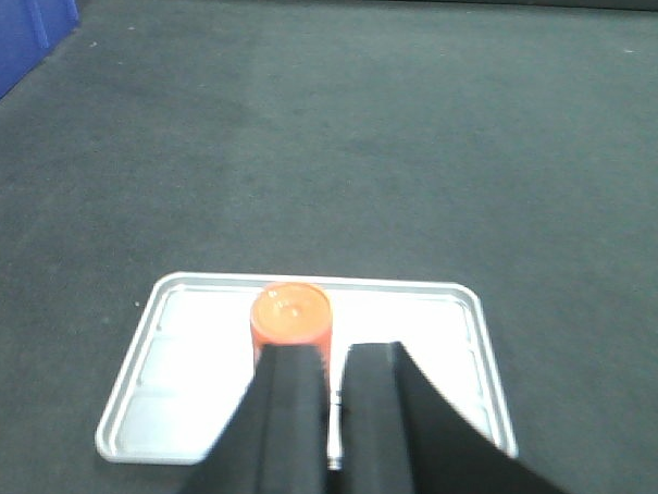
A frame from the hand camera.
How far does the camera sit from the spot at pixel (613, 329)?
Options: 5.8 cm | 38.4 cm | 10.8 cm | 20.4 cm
38.4 cm
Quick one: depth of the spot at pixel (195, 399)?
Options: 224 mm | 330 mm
330 mm
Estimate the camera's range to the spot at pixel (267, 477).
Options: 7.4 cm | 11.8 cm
7.4 cm
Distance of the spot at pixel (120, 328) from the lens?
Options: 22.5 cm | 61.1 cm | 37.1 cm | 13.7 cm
37.1 cm
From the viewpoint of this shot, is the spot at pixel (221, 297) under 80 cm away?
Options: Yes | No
Yes
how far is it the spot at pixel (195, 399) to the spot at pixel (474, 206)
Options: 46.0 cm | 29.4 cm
29.4 cm
